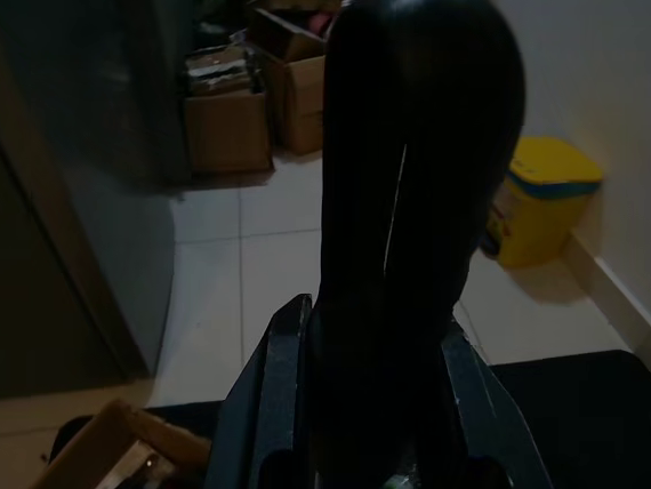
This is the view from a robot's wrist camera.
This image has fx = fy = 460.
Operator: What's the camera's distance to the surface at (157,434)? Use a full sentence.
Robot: Measured from the camera, the surface at (157,434) is 708mm away.
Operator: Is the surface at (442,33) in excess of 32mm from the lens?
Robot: yes
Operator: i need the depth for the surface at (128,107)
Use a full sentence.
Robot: The camera is separated from the surface at (128,107) by 891mm.
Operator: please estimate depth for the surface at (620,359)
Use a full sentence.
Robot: Measured from the camera, the surface at (620,359) is 874mm away.
